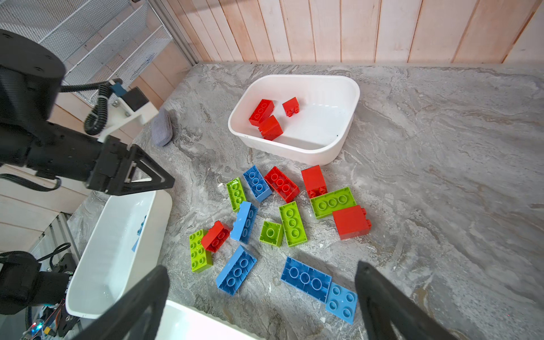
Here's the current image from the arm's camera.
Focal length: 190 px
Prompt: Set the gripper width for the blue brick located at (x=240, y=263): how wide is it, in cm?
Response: 3.9cm

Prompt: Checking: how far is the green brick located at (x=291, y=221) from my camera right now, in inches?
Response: 12.5in

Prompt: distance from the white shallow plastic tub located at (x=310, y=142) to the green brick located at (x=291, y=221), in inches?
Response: 6.1in

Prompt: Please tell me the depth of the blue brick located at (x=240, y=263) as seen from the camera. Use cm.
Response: 30.1cm

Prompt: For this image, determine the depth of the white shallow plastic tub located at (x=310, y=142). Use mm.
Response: 384mm

